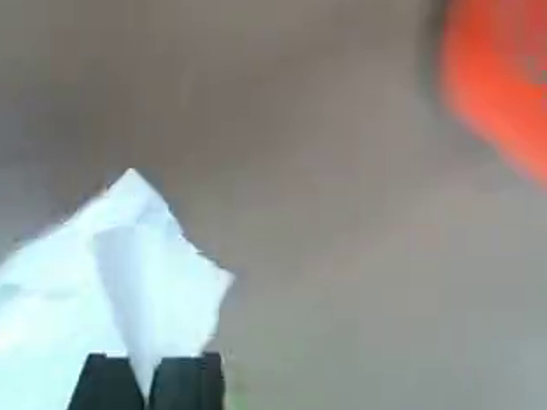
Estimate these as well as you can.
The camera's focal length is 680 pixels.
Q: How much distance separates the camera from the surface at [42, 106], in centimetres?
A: 36.6
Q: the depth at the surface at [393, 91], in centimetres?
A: 45.2
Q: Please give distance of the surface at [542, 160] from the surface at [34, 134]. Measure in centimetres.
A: 27.9
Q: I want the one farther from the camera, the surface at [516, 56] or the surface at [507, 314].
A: surface at [507, 314]
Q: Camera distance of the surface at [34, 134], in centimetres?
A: 37.4
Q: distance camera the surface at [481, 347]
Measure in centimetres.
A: 68.8
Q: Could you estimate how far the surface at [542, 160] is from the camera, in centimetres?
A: 37.6
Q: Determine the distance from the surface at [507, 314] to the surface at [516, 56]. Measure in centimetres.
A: 36.0
